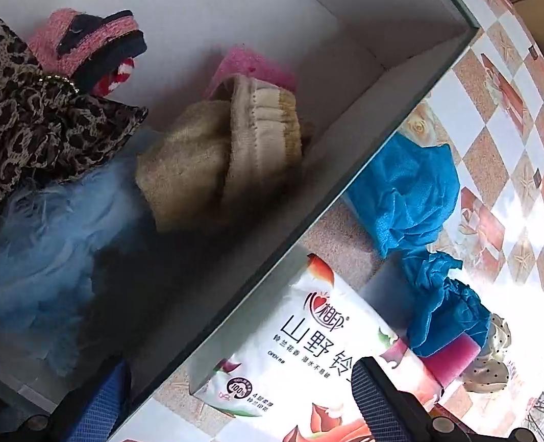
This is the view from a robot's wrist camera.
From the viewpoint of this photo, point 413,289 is 20.6 centimetres away.
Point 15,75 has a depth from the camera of 9.6 centimetres.
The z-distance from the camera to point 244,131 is 11.8 centimetres.
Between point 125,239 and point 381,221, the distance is 13.7 centimetres.
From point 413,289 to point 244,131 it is 16.4 centimetres.
